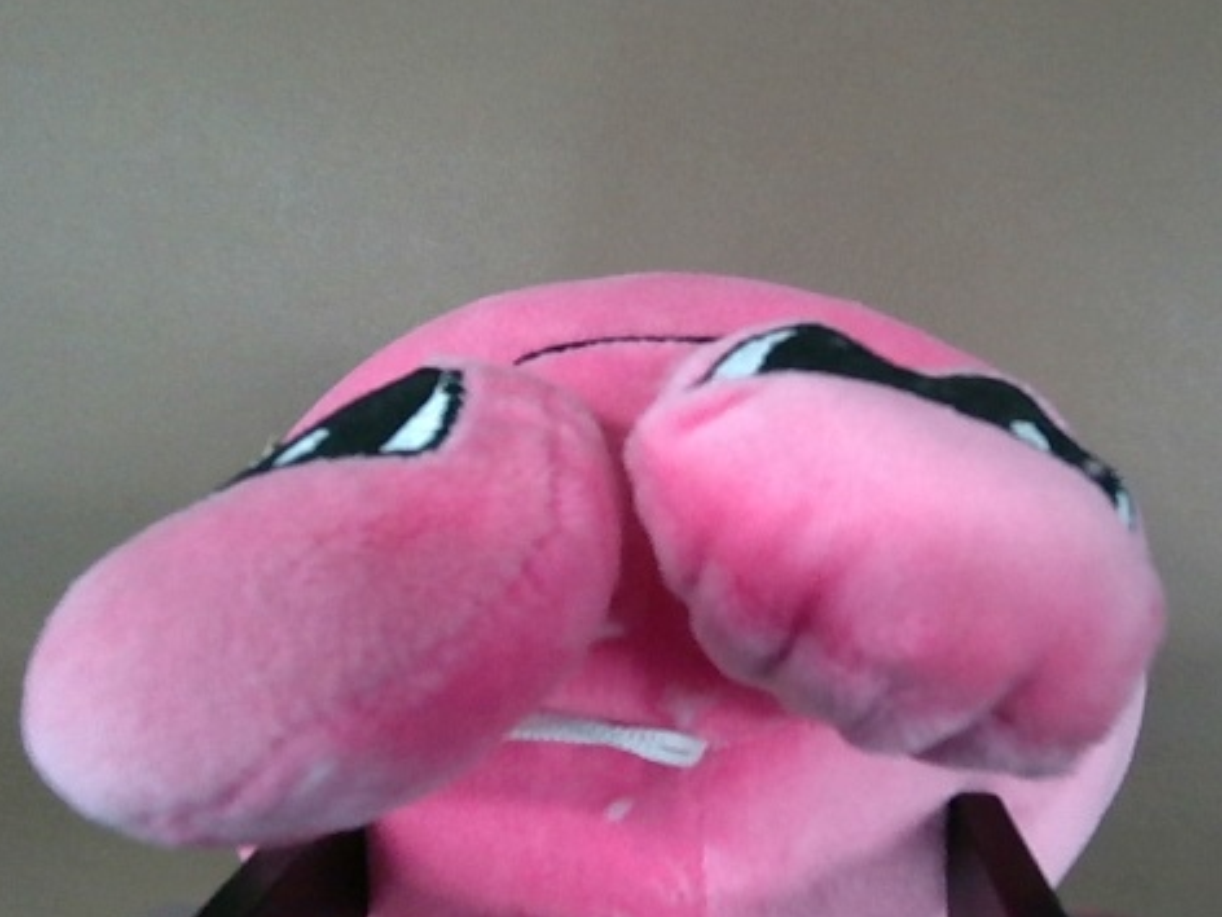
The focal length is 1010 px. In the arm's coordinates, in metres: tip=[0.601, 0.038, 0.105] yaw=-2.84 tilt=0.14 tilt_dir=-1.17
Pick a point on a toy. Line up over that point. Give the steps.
Toy: pixel (643, 594)
Spot straight below the gripper: (668, 819)
Gap right in the picture ≈ 0.000 m
Gap up in the picture ≈ 0.042 m
Picture right, in the arm's axes = (cos(yaw), sin(yaw)) = (cos(-2.84), sin(-2.84)) = (-0.955, -0.297)
Picture up, in the arm's axes = (-sin(yaw), cos(yaw)) = (0.297, -0.955)
Move = gap right · picture right + gap up · picture up = 0.000 · (-0.955, -0.297) + 0.042 · (0.297, -0.955) = (0.012, -0.040) m
Target = tip + move = (0.601, 0.038) + (0.012, -0.040) = (0.613, -0.002) m
Length of the move = √(0.012² + (-0.040)²) = 0.042 m
Already lined up (within 0.02 m)? 0.042 ≥ 0.02, so no
